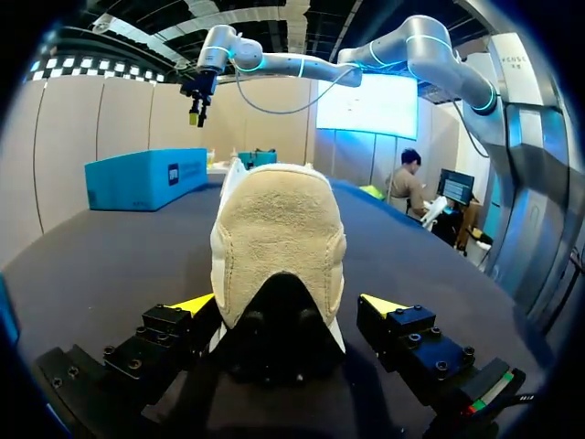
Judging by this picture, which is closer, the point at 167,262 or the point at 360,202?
the point at 167,262

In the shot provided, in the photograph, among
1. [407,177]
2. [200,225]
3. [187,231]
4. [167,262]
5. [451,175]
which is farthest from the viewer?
[451,175]

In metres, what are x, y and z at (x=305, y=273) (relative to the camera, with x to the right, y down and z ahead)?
(0.007, 0.022, 0.086)

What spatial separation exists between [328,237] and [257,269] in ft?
0.118

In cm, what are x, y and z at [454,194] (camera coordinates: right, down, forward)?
(200.9, -36.4, 171.4)

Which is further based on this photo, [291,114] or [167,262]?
[291,114]

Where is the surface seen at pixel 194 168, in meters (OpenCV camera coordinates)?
(-0.317, -0.182, 0.562)

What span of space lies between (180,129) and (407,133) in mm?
2679

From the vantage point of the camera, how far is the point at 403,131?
1.410 meters

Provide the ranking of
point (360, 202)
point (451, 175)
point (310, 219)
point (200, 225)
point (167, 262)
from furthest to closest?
point (451, 175)
point (360, 202)
point (200, 225)
point (167, 262)
point (310, 219)

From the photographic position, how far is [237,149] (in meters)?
2.337

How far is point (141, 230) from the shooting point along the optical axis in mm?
270

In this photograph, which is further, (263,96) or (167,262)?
(263,96)

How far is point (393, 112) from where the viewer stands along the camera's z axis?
1.401 meters

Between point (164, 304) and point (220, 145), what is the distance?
103.15 inches

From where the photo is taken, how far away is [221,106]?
2.163 m

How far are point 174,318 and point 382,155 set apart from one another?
2386 millimetres

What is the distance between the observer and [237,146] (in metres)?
2.324

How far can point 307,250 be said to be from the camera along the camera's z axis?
0.087 meters

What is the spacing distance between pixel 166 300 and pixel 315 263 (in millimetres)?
151

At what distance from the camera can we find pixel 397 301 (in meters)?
0.168

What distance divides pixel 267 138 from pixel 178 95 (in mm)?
1430

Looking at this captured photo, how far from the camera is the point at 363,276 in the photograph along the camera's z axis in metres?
0.212
